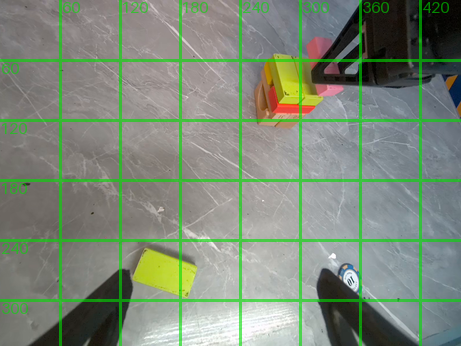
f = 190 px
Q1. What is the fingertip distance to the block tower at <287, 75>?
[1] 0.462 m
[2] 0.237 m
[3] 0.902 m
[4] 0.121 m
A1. [2]

